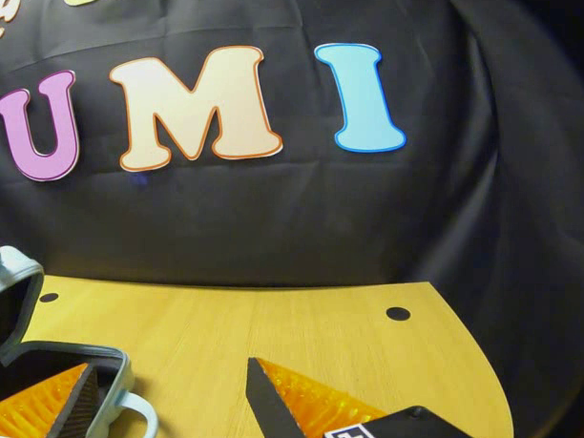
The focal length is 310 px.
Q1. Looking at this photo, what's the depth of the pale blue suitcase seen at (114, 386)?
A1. Around 11.3 inches.

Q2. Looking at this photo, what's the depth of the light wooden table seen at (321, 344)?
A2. Around 21.5 inches.

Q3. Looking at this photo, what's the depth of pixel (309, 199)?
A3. Around 28.3 inches.

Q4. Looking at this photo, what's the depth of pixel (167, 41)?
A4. Around 23.1 inches.

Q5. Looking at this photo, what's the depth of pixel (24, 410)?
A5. Around 2.3 inches.

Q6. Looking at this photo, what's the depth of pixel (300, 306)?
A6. Around 26.6 inches.

